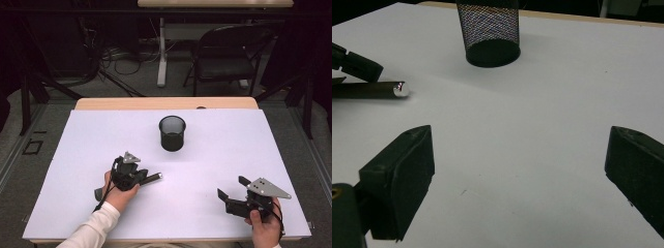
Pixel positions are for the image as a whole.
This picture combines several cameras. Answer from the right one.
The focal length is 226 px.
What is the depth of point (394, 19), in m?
0.510
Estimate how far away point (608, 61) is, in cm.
30.3
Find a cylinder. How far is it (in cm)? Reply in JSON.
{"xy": [358, 90], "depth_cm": 27.9}
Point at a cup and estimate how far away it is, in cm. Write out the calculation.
Position in the image: (487, 31)
Endpoints: (463, 34), (519, 32)
Size in the image = sqrt((519 - 463)^2 + (34 - 32)^2) = 56 px
Actual size: about 7.6 cm
Distance = focal length * actual size / size in the image = 226 * 7.6 / 56 = 30.7 cm
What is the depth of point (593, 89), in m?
0.261
